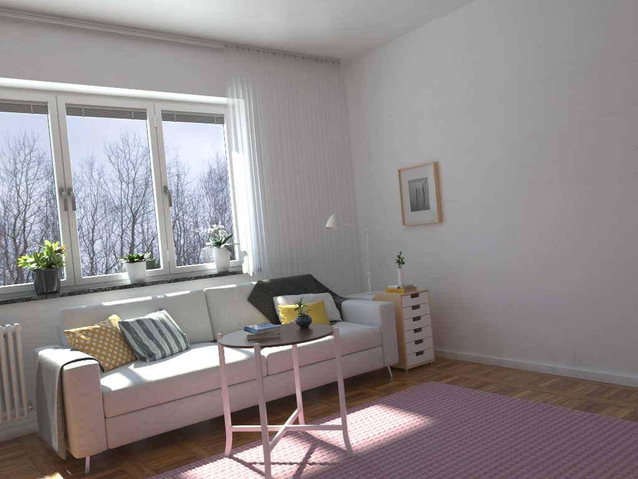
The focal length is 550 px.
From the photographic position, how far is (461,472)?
8.48ft

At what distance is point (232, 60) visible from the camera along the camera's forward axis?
476 centimetres

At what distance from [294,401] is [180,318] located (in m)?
1.03

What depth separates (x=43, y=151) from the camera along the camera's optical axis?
4.16 m

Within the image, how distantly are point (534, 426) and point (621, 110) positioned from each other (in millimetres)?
2082

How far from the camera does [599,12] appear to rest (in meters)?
3.62

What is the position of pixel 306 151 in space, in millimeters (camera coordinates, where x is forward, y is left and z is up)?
(5215, 121, 923)

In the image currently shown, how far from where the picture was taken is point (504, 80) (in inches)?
166

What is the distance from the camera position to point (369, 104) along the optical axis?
5395 millimetres

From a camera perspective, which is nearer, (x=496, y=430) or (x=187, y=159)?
(x=496, y=430)

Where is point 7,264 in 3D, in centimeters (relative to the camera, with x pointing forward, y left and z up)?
(399, 225, -11)

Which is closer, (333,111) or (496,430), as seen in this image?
(496,430)

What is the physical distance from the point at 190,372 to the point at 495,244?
2.54 m

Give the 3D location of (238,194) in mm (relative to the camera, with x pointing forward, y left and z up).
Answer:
(4798, 695, 476)

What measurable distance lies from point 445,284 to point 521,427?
1889 mm

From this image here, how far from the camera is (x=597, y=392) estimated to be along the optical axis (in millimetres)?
3579

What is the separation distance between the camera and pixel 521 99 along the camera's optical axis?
162 inches

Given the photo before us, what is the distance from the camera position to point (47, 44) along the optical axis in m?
3.96

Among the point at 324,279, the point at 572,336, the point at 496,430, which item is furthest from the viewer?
the point at 324,279

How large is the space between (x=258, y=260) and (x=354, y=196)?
1.36 metres

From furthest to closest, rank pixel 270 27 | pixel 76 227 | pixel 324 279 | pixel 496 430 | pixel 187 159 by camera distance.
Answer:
1. pixel 324 279
2. pixel 187 159
3. pixel 270 27
4. pixel 76 227
5. pixel 496 430

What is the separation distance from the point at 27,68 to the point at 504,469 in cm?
393

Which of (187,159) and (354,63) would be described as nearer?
(187,159)
